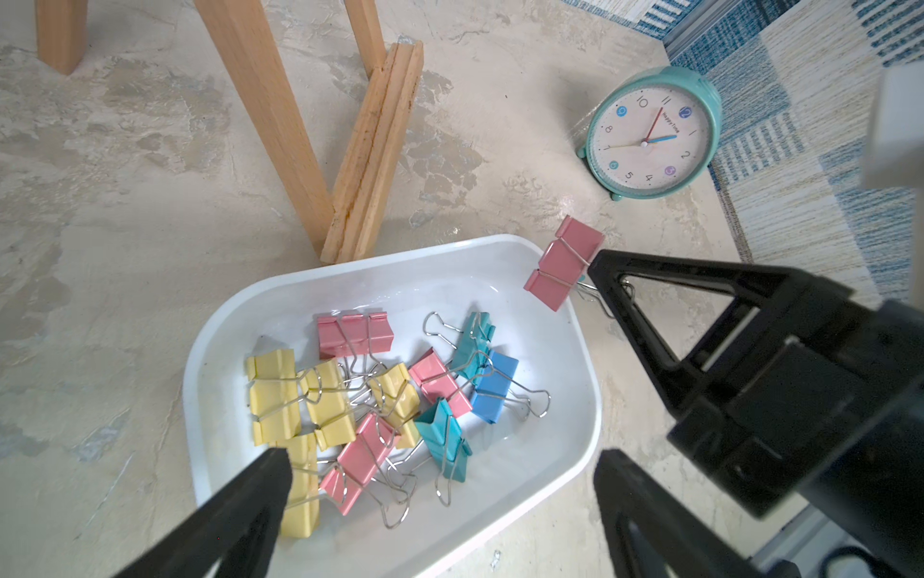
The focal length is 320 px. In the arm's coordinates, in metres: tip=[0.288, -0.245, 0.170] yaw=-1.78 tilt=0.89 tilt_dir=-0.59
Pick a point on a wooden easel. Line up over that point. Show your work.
Wooden easel: pixel (341, 221)
Going straight down, the gripper lands at: (359, 428)
Offset right in the picture: about -0.029 m
Offset up in the picture: about 0.119 m
Picture right, in the arm's axes = (cos(yaw), sin(yaw)) = (cos(-1.78), sin(-1.78)) = (-0.208, -0.978)
Picture up, in the arm's axes = (-sin(yaw), cos(yaw)) = (0.978, -0.208)
Move = offset right * picture right + offset up * picture up = -0.029 * (-0.208, -0.978) + 0.119 * (0.978, -0.208) = (0.122, 0.004) m
Target = tip + move = (0.288, -0.245) + (0.122, 0.004) = (0.410, -0.241) m
Distance to move = sqrt(0.122^2 + 0.004^2) = 0.122 m
Lined up to begin with (within 0.02 m)? 0.122 >= 0.02, so no
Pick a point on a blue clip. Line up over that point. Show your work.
Blue clip: pixel (495, 384)
Going straight down, the gripper lands at: (359, 428)
Offset right in the picture: about 0.104 m
Offset up in the picture: about 0.028 m
Picture right, in the arm's axes = (cos(yaw), sin(yaw)) = (cos(-1.78), sin(-1.78)) = (-0.208, -0.978)
Picture up, in the arm's axes = (-sin(yaw), cos(yaw)) = (0.978, -0.208)
Move = offset right * picture right + offset up * picture up = 0.104 * (-0.208, -0.978) + 0.028 * (0.978, -0.208) = (0.006, -0.108) m
Target = tip + move = (0.288, -0.245) + (0.006, -0.108) = (0.294, -0.353) m
Distance to move = sqrt(0.006^2 + (-0.108)^2) = 0.108 m
Lined up to begin with (within 0.02 m)? 0.108 >= 0.02, so no
